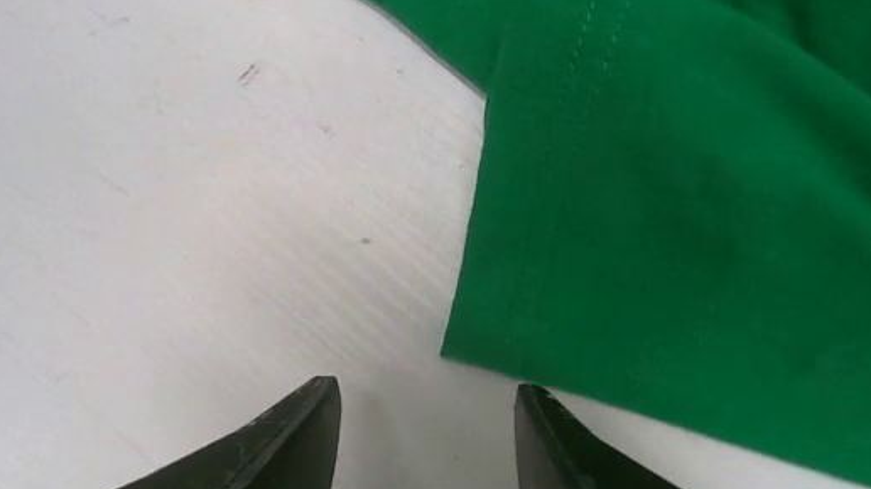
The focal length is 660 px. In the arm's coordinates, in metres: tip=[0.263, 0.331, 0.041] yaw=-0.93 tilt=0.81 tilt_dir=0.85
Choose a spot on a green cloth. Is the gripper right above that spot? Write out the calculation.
Green cloth: pixel (730, 241)
Going straight down, the gripper lands at: (447, 382)
Offset right in the image ≈ 0.068 m
Offset up in the image ≈ 0.037 m
Image right, in the arm's axes = (cos(yaw), sin(yaw)) = (cos(-0.93), sin(-0.93)) = (0.598, -0.802)
Image up, in the arm's axes = (-sin(yaw), cos(yaw)) = (0.802, 0.598)
Move = offset right · image right + offset up · image up = 0.068 · (0.598, -0.802) + 0.037 · (0.802, 0.598) = (0.070, -0.032) m
Target = tip + move = (0.263, 0.331) + (0.070, -0.032) = (0.333, 0.299) m
Length of the move = √(0.070² + (-0.032)²) = 0.077 m
Lined up (within 0.02 m)? 0.077 ≥ 0.02, so no
